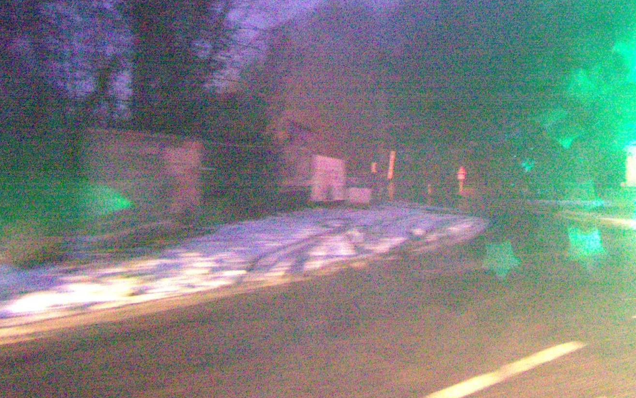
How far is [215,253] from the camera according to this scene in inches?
290

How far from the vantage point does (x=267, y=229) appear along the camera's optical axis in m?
9.87

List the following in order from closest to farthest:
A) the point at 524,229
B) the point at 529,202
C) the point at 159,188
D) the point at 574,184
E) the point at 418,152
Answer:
the point at 159,188 → the point at 524,229 → the point at 529,202 → the point at 574,184 → the point at 418,152

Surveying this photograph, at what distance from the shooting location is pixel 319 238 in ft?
31.0

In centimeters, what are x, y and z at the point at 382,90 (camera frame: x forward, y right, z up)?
(2284, 312, 508)

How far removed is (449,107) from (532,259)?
144ft

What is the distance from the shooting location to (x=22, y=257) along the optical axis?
7.30 m

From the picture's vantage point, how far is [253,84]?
23.6 m

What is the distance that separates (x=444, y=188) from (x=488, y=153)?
6732mm

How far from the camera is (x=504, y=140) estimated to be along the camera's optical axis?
164ft

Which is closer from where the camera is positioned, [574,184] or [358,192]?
[358,192]

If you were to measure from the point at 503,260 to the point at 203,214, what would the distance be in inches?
263

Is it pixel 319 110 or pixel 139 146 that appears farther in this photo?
pixel 319 110

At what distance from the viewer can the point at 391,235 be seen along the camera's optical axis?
10302 millimetres

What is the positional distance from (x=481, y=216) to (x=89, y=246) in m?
14.1

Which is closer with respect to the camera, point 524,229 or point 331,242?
point 331,242

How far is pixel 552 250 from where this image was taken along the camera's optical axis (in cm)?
956

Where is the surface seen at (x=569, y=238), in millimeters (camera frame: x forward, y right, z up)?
(11207, 6126, -929)

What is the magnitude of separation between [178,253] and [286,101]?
707 inches

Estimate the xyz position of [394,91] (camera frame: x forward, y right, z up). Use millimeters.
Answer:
(23216, 3777, 5082)

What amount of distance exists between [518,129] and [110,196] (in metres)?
50.1

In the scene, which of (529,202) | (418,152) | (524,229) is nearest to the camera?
(524,229)

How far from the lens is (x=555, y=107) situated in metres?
48.1
